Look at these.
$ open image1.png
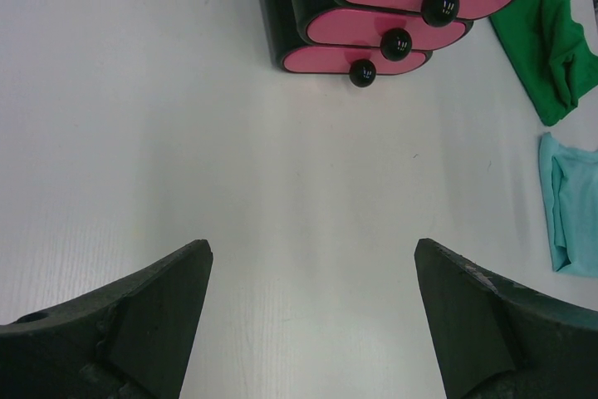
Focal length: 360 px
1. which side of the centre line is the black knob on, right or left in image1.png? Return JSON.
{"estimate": "right"}
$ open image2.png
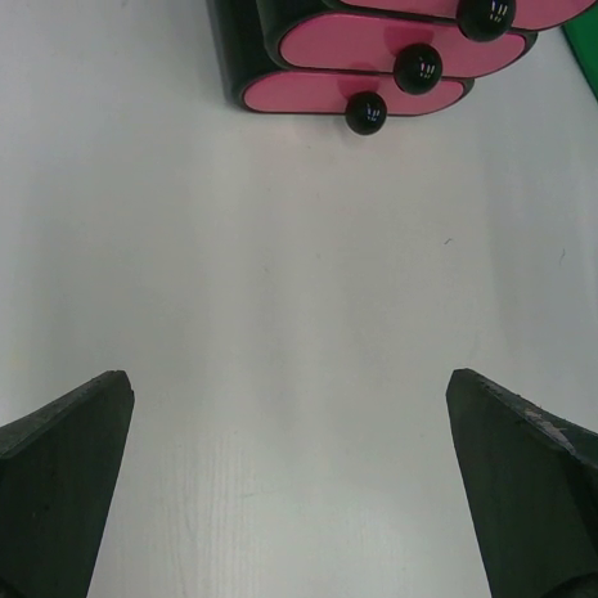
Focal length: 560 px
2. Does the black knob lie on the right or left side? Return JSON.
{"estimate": "right"}
